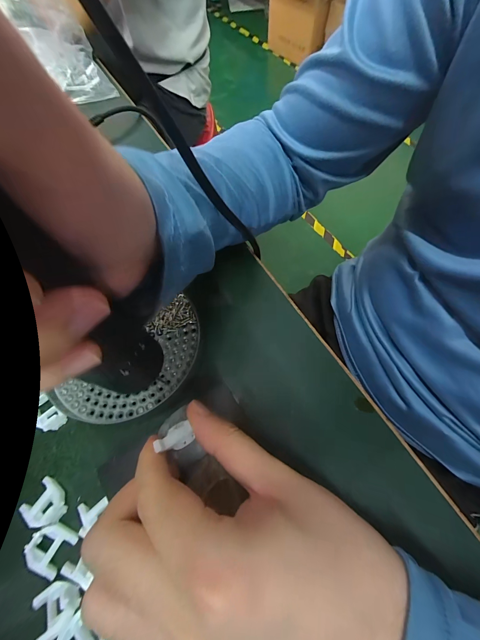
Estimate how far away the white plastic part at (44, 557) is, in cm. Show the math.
Endpoints: (63, 524), (33, 572)
True size ≈ 3.3 cm
Size in pixels = √((63 - 33)² + (572 - 524)²) = 57 px
Focal length ≈ 270 px
Distance from the camera = focal length × true size / size in pixels = 270 × 3.3 / 57 = 15.6 cm
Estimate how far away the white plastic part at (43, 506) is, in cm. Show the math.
Endpoints: (61, 487), (28, 527)
True size ≈ 3.3 cm
Size in pixels = √((61 - 28)² + (527 - 487)²) = 52 px
Distance from the camera = focal length × true size / size in pixels = 270 × 3.3 / 52 = 17.1 cm
